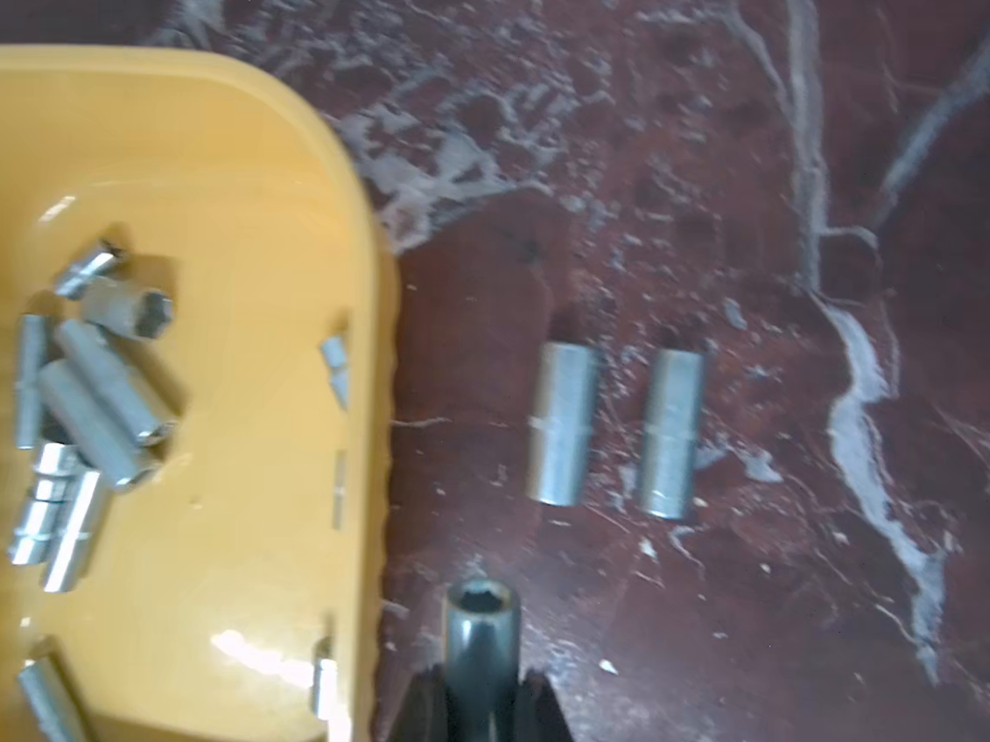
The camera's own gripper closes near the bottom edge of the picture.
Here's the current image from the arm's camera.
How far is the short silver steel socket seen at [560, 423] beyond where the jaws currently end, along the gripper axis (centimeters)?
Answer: 9.2cm
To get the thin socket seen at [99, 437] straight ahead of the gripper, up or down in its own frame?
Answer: down
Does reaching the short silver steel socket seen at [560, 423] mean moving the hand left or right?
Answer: right
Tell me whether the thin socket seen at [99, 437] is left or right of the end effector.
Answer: left
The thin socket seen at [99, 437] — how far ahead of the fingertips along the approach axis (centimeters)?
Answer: 10.7cm
